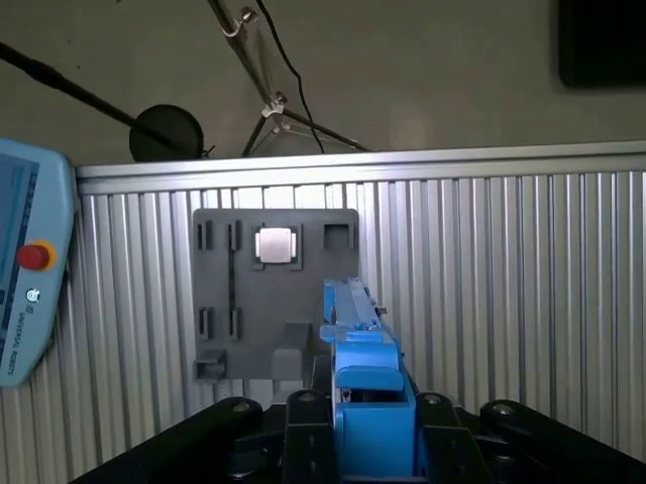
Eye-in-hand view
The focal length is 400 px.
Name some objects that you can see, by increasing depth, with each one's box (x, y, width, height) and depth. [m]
1. gray plastic fixture plate: [192, 209, 167, 173]; 0.498 m
2. metal tripod stand: [208, 0, 161, 157]; 0.579 m
3. black round stand base: [129, 105, 75, 57]; 1.258 m

